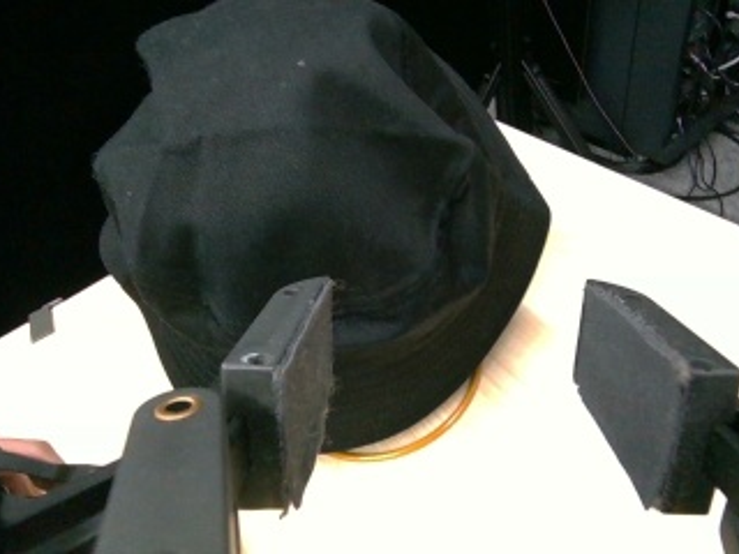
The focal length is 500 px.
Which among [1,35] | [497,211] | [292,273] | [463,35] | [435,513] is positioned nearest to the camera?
[292,273]

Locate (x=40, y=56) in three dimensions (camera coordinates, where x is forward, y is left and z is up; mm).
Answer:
(931, 583, 393)

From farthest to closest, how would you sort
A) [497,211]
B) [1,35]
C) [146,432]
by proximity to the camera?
[1,35] > [497,211] > [146,432]

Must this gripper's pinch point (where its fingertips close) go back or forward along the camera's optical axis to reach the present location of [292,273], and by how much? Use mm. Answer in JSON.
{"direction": "forward", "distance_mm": 85}

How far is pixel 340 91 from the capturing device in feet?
0.62

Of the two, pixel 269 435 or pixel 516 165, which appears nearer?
pixel 269 435

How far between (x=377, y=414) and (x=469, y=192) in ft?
0.51

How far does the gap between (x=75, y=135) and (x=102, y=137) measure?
0.157 feet

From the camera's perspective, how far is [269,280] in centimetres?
19.5

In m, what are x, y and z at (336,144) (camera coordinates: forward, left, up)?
(0.189, 0.012, 0.050)

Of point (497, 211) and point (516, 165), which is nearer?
point (497, 211)

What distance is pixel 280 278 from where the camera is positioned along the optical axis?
196 mm

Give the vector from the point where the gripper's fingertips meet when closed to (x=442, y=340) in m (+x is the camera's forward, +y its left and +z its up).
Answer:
(0.181, -0.026, -0.031)

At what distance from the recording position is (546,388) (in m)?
0.34

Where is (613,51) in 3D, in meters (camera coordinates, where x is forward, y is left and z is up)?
(1.251, -0.632, 0.584)

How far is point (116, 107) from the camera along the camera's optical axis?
1033 mm

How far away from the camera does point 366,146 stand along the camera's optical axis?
0.634ft

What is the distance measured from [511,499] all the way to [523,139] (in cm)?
38.8

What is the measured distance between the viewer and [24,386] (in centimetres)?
47.1

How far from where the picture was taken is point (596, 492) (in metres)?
0.29

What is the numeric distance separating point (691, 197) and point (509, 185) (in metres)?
1.30

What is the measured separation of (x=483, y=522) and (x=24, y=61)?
3.487ft

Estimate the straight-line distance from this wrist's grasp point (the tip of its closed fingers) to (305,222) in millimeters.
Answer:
91

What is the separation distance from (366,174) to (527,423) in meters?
0.22

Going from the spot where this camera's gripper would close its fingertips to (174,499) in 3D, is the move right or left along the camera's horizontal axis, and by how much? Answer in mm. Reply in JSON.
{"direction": "left", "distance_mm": 37}

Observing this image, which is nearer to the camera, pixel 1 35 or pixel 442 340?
pixel 442 340

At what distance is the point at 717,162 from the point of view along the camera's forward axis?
1376 millimetres
